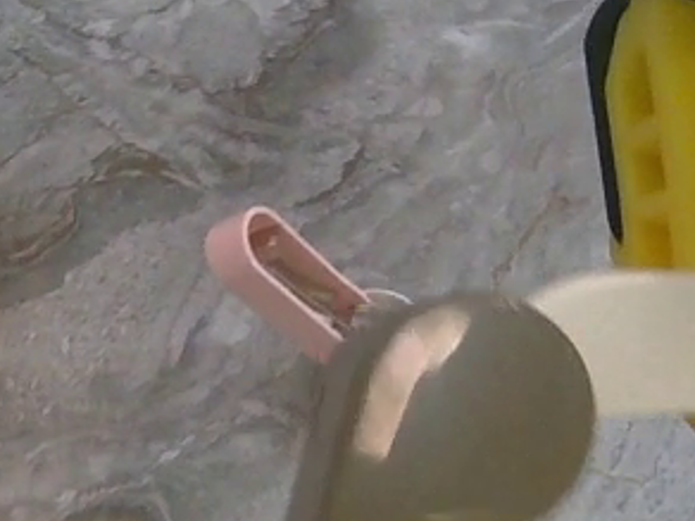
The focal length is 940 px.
the point at (451, 122) vs the stapler at pixel (420, 427), which is further away The point at (451, 122), I'd say.
How much more remote from the camera is the table at pixel (213, 20) than the point at (579, 212), in mm? 75 mm.
How far back from the lens is the point at (541, 405), in mm? I'd say 95 mm.
Work out how far the stapler at pixel (420, 427) is from the table at pixel (213, 20). (in mm) 362 mm or so.
Measure how far the point at (451, 122) and the point at (32, 193) are from each other. (in mm) 168 mm or so.
How far away from the viewer does the point at (641, 174) sit, in mm? Estimated at 143 mm.
Is the point at (370, 134) more than 620 mm from where the picture was taken? no
